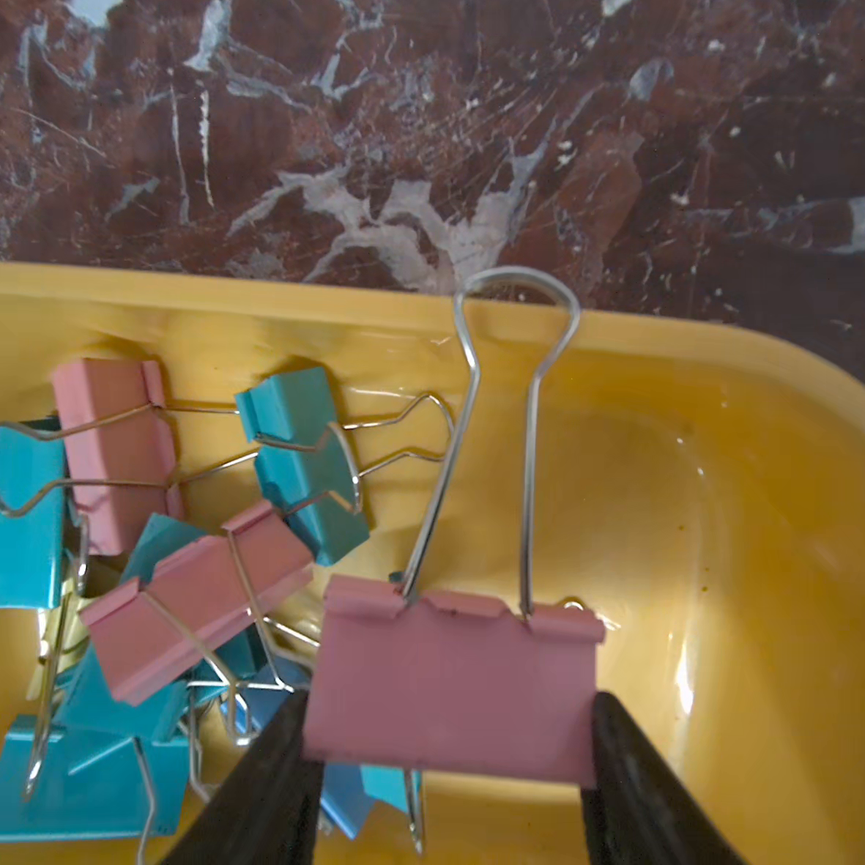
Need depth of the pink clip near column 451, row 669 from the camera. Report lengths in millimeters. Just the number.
87

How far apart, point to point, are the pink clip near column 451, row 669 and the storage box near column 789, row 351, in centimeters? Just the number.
7.4

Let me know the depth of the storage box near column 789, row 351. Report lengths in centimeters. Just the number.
7.8

